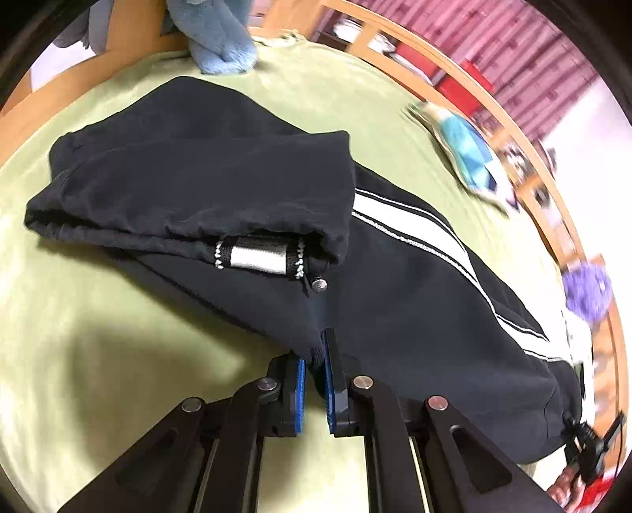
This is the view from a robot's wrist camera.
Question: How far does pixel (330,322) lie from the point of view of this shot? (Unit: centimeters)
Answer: 14.4

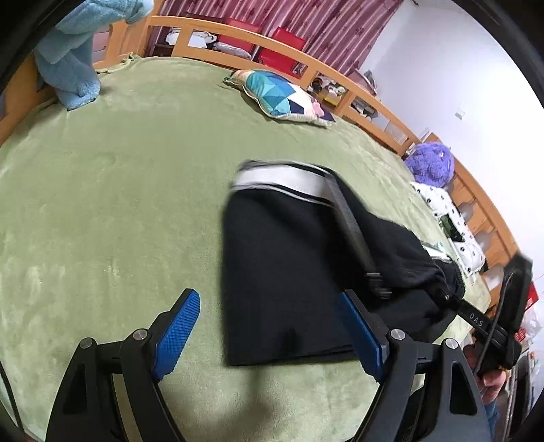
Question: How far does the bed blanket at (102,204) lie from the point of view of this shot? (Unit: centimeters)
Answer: 18.4

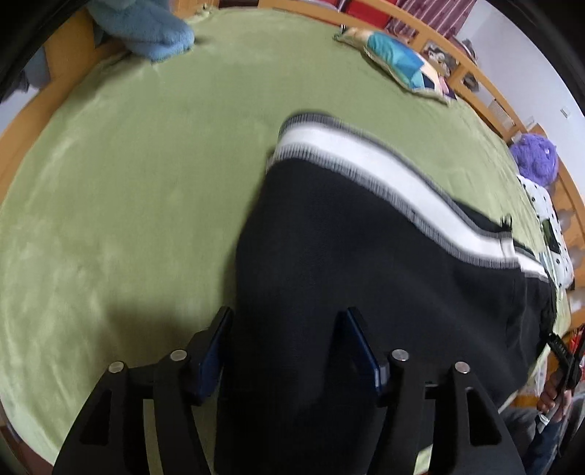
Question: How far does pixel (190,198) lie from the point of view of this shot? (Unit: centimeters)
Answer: 15.3

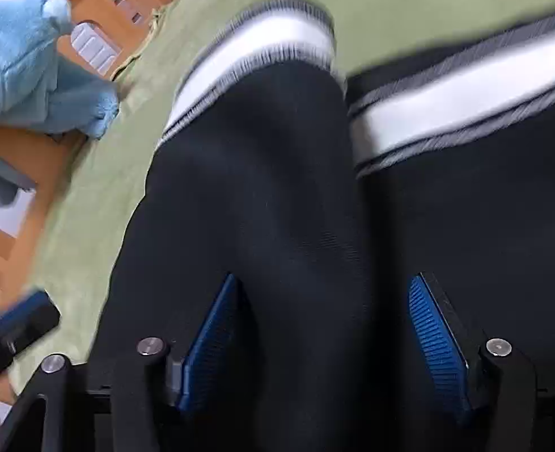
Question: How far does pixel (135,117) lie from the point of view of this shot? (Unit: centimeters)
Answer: 57.1

